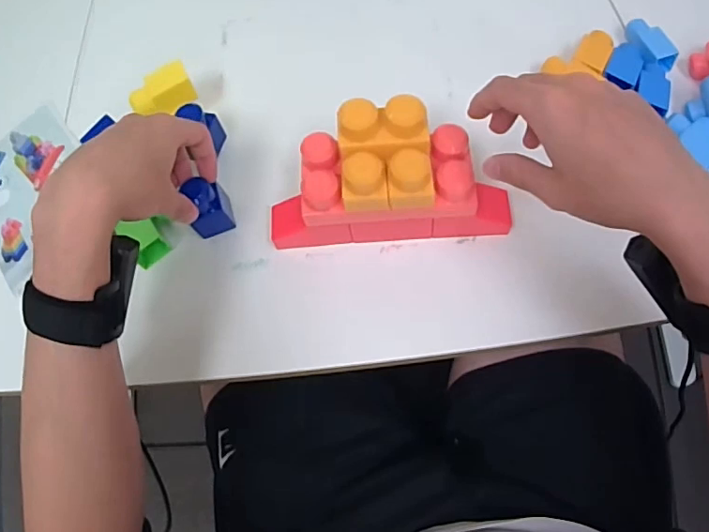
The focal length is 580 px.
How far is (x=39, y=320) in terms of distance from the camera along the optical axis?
31.1 centimetres

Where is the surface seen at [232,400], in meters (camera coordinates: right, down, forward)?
(-0.120, 0.132, 0.549)

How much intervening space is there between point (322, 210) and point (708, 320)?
276mm

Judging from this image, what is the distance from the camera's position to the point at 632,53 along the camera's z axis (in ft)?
1.602

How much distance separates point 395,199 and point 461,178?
0.050 m

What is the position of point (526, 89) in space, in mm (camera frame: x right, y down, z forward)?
(98, -100, 307)

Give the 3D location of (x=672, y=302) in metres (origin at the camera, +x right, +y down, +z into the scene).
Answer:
(0.190, 0.021, 0.307)

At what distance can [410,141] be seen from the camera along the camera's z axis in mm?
390

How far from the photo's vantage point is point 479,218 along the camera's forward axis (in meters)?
0.452

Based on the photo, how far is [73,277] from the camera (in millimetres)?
303

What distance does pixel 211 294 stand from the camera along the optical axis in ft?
1.523

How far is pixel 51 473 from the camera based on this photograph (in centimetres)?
30.4

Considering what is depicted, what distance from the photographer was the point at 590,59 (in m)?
0.484

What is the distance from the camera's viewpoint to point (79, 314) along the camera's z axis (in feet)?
1.005
